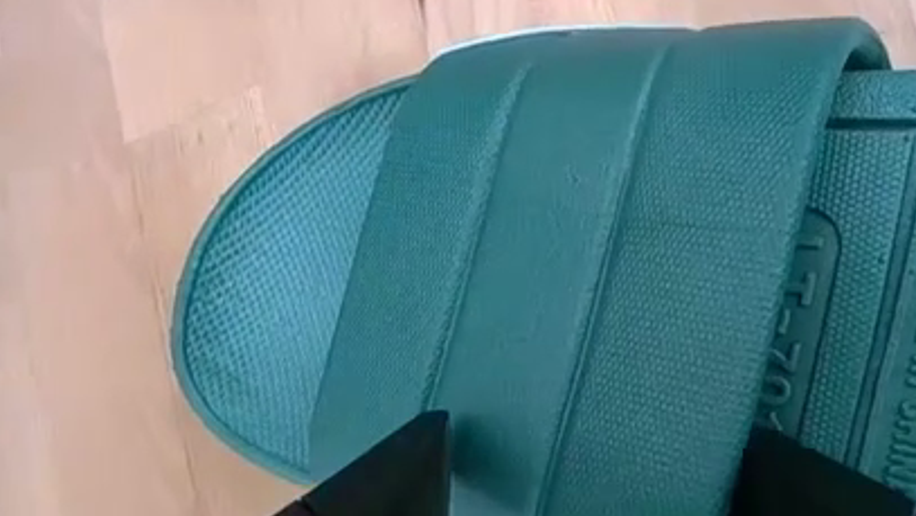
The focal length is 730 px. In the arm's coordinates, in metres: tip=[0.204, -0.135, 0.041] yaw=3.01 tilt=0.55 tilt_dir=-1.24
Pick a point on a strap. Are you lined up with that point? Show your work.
Strap: pixel (588, 199)
Spot straight below the gripper: (564, 448)
Gap right in the picture ≈ 0.005 m
Gap up in the picture ≈ 0.037 m
Picture right, in the arm's axes = (cos(yaw), sin(yaw)) = (cos(3.01), sin(3.01)) = (-0.991, 0.131)
Picture up, in the arm's axes = (-sin(yaw), cos(yaw)) = (-0.131, -0.991)
Move = gap right · picture right + gap up · picture up = 0.005 · (-0.991, 0.131) + 0.037 · (-0.131, -0.991) = (-0.010, -0.036) m
Target = tip + move = (0.204, -0.135) + (-0.010, -0.036) = (0.194, -0.171) m
Distance to move = √((-0.010)² + (-0.036)²) = 0.037 m
Lined up (within 0.02 m)? 0.037 ≥ 0.02, so no
